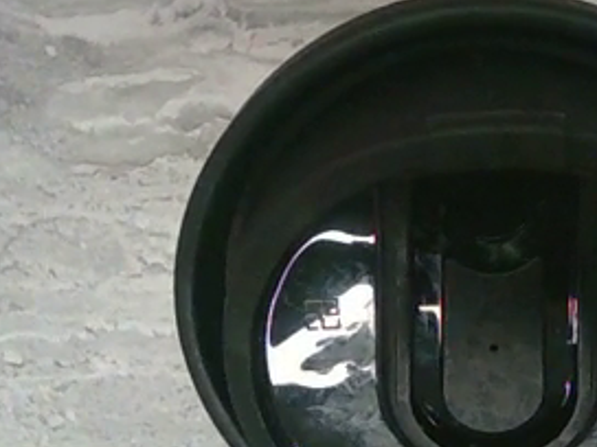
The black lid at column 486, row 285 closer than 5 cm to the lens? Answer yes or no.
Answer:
No.
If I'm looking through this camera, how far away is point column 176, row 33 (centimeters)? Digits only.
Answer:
21.5
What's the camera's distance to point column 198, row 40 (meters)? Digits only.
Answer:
0.215
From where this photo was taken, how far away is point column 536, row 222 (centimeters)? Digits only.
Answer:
10.2
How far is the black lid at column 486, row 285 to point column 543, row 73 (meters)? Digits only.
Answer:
0.028
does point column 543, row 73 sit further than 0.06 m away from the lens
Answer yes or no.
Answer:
Yes.
